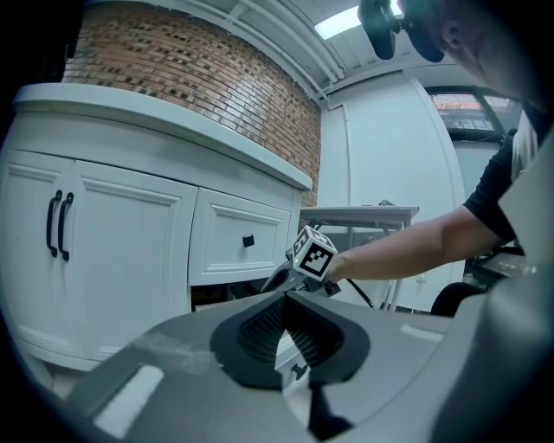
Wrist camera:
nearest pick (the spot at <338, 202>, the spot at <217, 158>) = The spot at <217, 158>.
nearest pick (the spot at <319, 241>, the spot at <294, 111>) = The spot at <319, 241>.
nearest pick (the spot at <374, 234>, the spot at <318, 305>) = The spot at <318, 305>.
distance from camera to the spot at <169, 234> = 22 cm.
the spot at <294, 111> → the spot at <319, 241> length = 149 cm.
